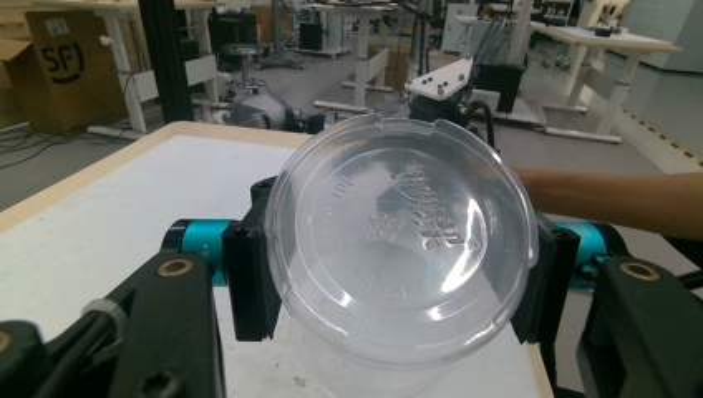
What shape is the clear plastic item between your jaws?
It is round.
depth from camera for the point at column 398, row 274
8.1 cm
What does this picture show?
A gripper with black jaws is holding a clear round plastic piece above a white tabletop, with a workshop-like room of tables and equipment in the background.
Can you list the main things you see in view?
I see a clear plastic lid-like item, black gripper jaws with teal parts, a white table, a cardboard box, other tables and a person's arm.
Which one is deeper in the image, the spot at column 290, row 352 or the spot at column 189, row 259?
the spot at column 290, row 352
depth from camera for the spot at column 95, row 120
213.0 cm
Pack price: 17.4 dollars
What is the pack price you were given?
The pack price is 17.4 dollars.
